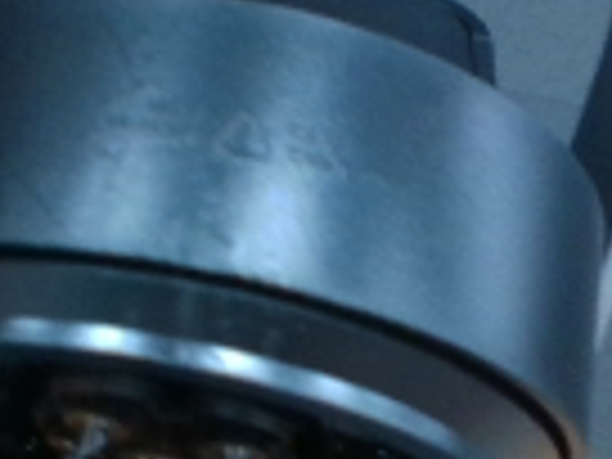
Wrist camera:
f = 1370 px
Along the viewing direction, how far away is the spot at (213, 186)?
5.6 in from the camera.
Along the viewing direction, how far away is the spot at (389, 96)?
6.0 in from the camera.
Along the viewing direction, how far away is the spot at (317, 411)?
5.7 in from the camera.
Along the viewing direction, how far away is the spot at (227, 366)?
5.5 in from the camera.
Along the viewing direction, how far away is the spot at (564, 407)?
6.3 in from the camera.
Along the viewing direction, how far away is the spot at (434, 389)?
5.9 in from the camera.
